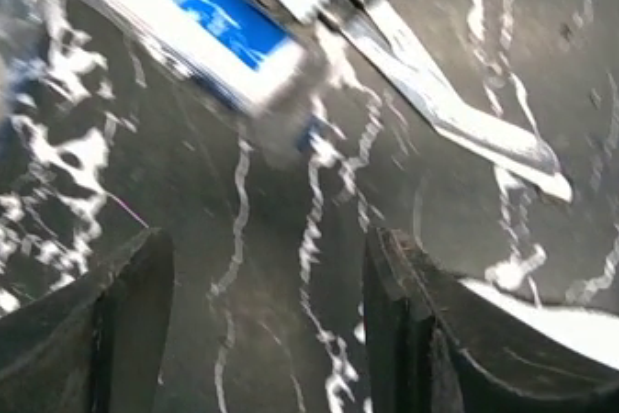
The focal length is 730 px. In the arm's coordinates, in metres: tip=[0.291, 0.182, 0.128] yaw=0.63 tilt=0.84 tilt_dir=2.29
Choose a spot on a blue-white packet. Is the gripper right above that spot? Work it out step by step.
Blue-white packet: pixel (199, 15)
Going straight down, the gripper lands at: (303, 193)
Offset right in the image ≈ -0.032 m
Offset up in the image ≈ 0.060 m
Image right, in the arm's axes = (cos(yaw), sin(yaw)) = (cos(0.63), sin(0.63)) = (0.808, 0.589)
Image up, in the arm's axes = (-sin(yaw), cos(yaw)) = (-0.589, 0.808)
Move = offset right · image right + offset up · image up = -0.032 · (0.808, 0.589) + 0.060 · (-0.589, 0.808) = (-0.061, 0.030) m
New position = tip + move = (0.291, 0.182) + (-0.061, 0.030) = (0.230, 0.212) m
Length of the move = √((-0.061)² + 0.030²) = 0.068 m
Lined up (within 0.02 m)? 0.068 ≥ 0.02, so no
